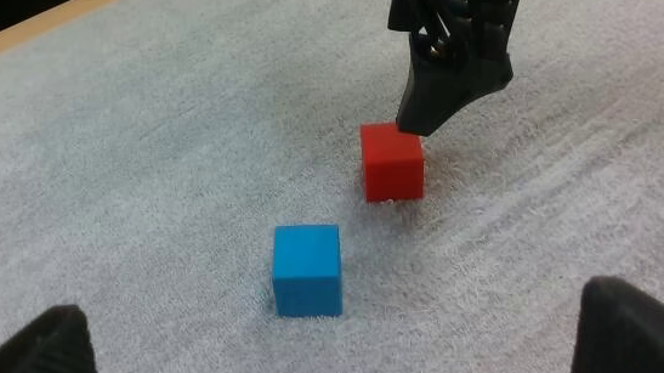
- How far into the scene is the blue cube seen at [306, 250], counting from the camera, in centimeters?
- About 43.3 centimeters from the camera.
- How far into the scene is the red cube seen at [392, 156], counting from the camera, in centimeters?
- About 48.5 centimeters from the camera.
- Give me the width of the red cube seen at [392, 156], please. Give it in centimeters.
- My estimate is 3.9 centimeters.
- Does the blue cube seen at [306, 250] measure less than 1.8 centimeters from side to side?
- no
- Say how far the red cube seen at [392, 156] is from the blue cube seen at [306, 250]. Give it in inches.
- approx 3.8 inches
